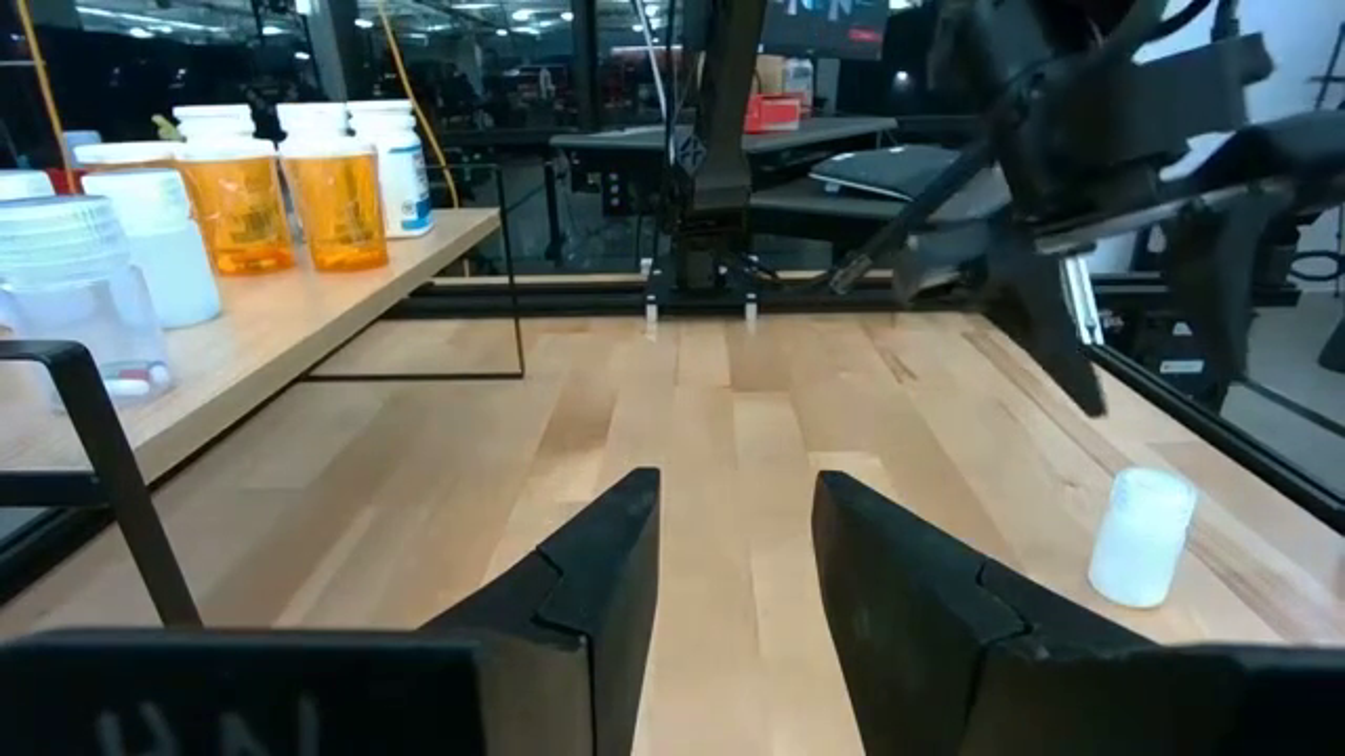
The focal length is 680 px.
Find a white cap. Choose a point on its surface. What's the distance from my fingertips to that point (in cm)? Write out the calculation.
Where the fingertips would meet: pixel (741, 504), depth ≈ 11.0 cm
White cap: pixel (148, 192), depth ≈ 26.6 cm
Forward = object depth - fingertip depth = 26.6 - 11.0 = 15.6 cm
Right of the fingertips ≈ -22.0 cm
Down from the fingertips ≈ -9.6 cm
Total distance = √(forward² + right² + down²) = √(15.6² + (-22.0)² + (-9.6)²) = 28.6 cm
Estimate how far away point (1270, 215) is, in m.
0.287
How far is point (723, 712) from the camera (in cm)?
27.6
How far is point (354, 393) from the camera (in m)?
0.571
